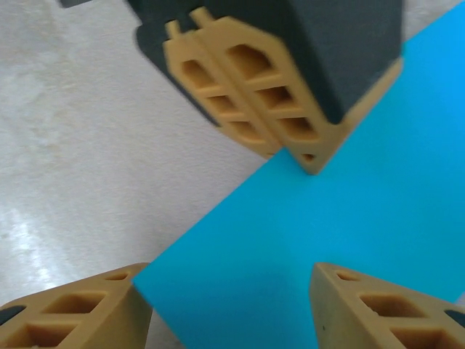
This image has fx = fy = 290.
[INFO] TCP lateral offset to the teal paper at (380, 214): right by 5.6 centimeters
[INFO] remaining stroke from fingertips to the teal paper at (380, 214): 2.2 centimeters
[INFO] the teal paper at (380, 214) above/below tool axis (wrist cam): up by 0.9 centimeters
